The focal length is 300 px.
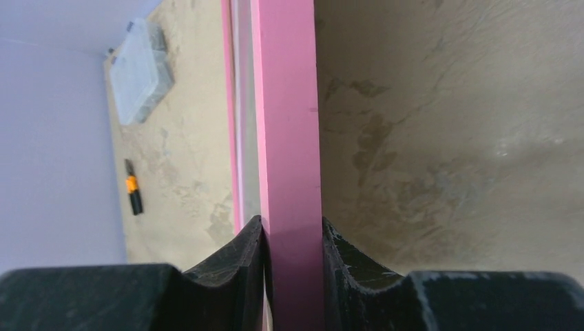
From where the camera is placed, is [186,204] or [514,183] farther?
[186,204]

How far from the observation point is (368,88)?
288 mm

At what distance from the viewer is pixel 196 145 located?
52.3 cm

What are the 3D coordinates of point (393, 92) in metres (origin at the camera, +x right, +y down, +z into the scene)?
(0.087, -0.070, 0.271)

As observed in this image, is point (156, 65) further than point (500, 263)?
Yes

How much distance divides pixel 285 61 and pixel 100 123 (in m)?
0.92

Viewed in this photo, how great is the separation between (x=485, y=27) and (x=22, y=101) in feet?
3.13

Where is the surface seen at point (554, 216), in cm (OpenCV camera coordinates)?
(17.6, 3.2, 20.3)

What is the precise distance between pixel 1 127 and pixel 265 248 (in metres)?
0.90

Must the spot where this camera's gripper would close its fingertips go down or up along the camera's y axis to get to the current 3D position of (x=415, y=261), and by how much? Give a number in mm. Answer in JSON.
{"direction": "down", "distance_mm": 58}

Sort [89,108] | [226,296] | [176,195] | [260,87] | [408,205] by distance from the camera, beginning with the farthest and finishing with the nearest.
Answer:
[89,108], [176,195], [408,205], [260,87], [226,296]

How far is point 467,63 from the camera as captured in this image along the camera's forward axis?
0.748 ft

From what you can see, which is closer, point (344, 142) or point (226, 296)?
point (226, 296)

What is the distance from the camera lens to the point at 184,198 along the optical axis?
573 millimetres

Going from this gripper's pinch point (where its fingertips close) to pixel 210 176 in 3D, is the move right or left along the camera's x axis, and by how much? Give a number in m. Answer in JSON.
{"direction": "left", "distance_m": 0.144}

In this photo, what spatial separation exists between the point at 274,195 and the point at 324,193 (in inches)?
9.19

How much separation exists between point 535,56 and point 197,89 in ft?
1.48

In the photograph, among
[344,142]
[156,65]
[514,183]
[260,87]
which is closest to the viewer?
[260,87]

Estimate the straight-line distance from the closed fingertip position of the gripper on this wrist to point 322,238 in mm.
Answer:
39

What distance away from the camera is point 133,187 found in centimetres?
73.2

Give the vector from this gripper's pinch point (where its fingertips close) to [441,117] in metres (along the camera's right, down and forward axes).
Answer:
(0.121, -0.069, 0.097)

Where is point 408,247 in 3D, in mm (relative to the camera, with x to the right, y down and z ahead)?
(102, 72, 276)

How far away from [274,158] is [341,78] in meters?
0.23

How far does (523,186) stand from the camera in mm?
212

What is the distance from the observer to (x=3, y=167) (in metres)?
0.69

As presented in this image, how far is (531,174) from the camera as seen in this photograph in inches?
8.21

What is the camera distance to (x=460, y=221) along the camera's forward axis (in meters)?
0.24
